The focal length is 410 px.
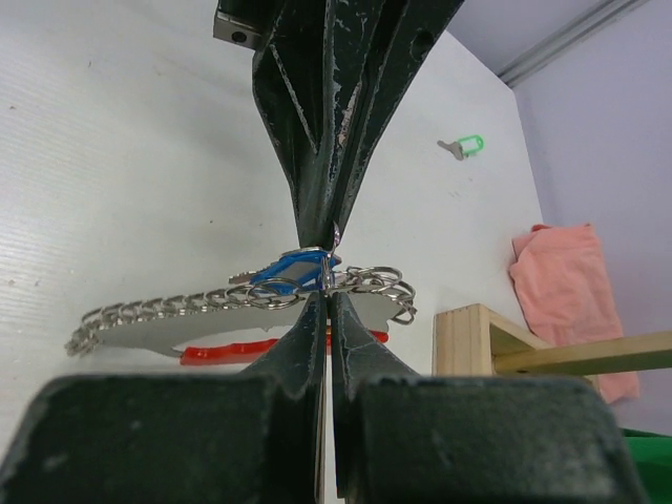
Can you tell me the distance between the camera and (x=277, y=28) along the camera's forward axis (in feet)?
0.483

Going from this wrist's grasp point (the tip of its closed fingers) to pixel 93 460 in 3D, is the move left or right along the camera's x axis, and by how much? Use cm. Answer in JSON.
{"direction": "left", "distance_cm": 1.6}

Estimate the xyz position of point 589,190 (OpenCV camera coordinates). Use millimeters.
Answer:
(399, -99, 639)

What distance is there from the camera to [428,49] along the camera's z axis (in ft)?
0.445

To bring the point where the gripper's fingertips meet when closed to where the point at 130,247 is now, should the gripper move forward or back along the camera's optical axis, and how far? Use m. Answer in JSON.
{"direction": "forward", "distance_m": 0.089}

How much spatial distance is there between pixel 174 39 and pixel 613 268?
620 mm

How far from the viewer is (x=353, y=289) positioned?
5.83 inches

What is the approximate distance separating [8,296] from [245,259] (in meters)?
0.131

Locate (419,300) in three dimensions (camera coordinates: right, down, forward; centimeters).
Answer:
(8.0, 4.5, 39.3)

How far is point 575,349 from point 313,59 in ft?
1.166

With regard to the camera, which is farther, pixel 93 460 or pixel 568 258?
pixel 568 258

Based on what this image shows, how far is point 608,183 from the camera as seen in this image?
2.032 ft

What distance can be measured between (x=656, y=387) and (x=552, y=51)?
57.7 centimetres

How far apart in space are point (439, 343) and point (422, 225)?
127mm

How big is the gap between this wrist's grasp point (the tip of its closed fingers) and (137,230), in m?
0.154

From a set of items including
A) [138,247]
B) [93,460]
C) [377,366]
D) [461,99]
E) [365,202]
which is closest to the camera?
[93,460]

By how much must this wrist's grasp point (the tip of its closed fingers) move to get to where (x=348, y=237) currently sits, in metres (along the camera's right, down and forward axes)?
(0.012, -0.030, 0.208)

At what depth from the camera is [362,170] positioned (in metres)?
0.146

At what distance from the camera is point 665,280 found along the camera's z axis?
536mm

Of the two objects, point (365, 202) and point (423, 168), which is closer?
point (365, 202)

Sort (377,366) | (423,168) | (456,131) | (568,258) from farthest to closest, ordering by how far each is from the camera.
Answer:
(456,131) → (568,258) → (423,168) → (377,366)

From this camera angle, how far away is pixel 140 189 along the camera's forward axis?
0.253 m

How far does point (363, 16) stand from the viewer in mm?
122

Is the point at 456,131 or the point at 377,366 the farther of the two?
the point at 456,131

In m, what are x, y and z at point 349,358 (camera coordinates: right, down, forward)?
(0.003, 0.022, 0.086)

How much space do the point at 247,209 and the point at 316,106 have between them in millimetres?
161

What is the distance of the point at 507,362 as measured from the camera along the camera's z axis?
41.8cm
